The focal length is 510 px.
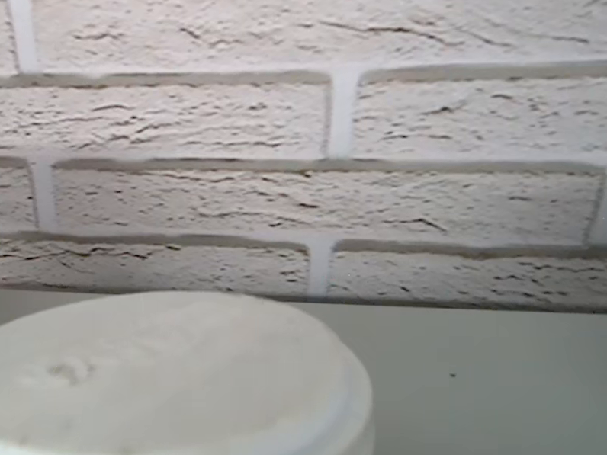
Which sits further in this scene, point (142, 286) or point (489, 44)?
point (142, 286)

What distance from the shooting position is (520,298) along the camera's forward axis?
35.0cm

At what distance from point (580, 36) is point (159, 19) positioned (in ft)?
0.665

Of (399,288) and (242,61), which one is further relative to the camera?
(399,288)

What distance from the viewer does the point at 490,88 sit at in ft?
0.967

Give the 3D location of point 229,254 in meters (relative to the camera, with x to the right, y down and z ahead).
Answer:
(-0.048, 0.016, 0.318)

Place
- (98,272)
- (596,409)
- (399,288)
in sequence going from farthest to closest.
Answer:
1. (399,288)
2. (98,272)
3. (596,409)

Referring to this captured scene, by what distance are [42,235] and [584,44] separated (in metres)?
0.305

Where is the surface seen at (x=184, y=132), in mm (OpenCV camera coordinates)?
(-68, -50, 283)

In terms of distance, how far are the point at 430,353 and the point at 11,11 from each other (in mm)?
253

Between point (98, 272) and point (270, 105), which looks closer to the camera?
point (270, 105)

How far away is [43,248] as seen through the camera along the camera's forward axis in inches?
11.87

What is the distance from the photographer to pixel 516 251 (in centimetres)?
33.7

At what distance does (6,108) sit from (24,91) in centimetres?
1.6

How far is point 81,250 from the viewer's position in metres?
0.305

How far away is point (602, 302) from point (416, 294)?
0.324 feet

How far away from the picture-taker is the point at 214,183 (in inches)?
11.72

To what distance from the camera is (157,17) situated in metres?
0.255

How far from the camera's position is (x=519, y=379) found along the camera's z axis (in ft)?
0.718

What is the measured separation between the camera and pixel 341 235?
32.1cm

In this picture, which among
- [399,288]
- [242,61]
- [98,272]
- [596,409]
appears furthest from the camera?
[399,288]

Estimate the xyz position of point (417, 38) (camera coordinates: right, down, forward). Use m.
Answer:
(0.052, -0.089, 0.279)

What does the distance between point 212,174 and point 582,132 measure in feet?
0.618
